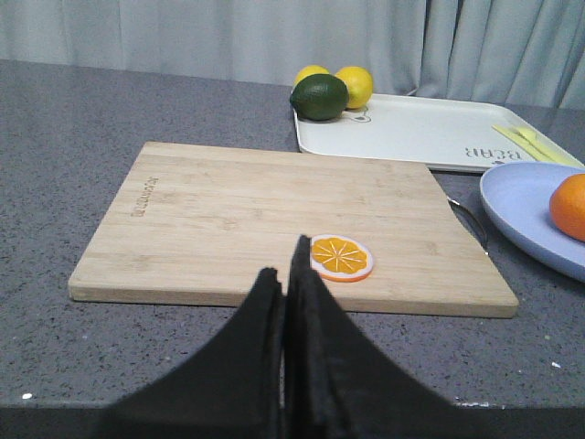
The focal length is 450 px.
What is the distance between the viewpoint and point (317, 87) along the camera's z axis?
2.071 ft

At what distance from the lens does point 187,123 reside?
618 mm

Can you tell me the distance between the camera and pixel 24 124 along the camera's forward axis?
0.56m

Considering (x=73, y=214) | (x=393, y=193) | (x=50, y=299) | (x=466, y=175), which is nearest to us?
(x=50, y=299)

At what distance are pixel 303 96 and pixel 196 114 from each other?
15.7 cm

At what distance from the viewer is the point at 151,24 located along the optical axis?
2.477ft

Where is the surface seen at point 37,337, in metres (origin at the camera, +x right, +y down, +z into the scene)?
(-0.163, 0.088, 0.288)

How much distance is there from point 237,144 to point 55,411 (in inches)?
14.92

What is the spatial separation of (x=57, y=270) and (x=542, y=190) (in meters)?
0.51

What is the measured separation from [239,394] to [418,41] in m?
0.81

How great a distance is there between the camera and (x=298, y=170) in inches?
19.28

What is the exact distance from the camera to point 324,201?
439 mm

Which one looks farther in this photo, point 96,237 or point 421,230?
point 421,230

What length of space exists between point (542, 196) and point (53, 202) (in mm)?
523

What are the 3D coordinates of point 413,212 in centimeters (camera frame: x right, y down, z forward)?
(11.8, 1.3, 44.0)

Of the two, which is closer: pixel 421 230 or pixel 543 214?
pixel 421 230

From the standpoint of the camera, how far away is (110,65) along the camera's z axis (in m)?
0.79

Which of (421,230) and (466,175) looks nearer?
(421,230)

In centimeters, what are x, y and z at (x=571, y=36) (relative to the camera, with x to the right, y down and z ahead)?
(49.8, -29.1, 80.7)

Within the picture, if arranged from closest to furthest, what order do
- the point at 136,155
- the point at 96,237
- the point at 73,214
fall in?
the point at 96,237 < the point at 73,214 < the point at 136,155

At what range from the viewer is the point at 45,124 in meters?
0.57

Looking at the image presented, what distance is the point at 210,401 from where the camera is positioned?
0.200ft

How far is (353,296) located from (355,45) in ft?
1.90
